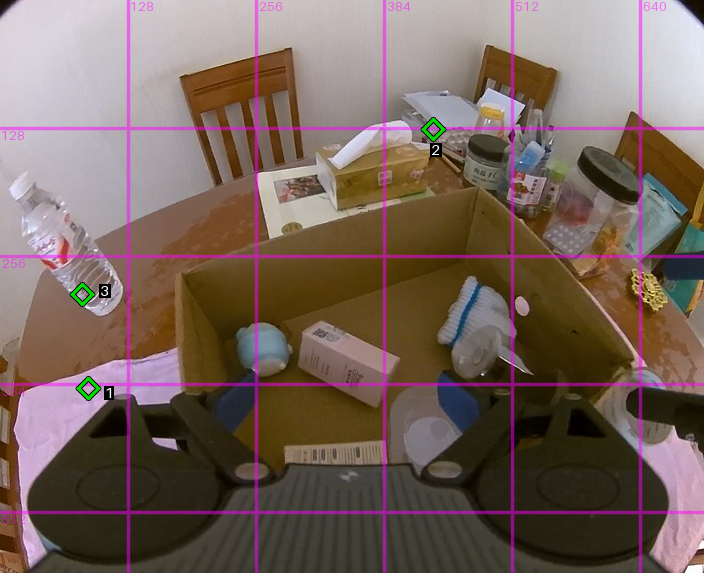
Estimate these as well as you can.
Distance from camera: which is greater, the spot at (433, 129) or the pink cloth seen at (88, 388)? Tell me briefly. I think the spot at (433, 129).
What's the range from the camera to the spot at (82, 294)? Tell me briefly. Around 29.7 centimetres.
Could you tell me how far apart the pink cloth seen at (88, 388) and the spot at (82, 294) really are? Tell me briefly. Best guess: 11.4 centimetres.
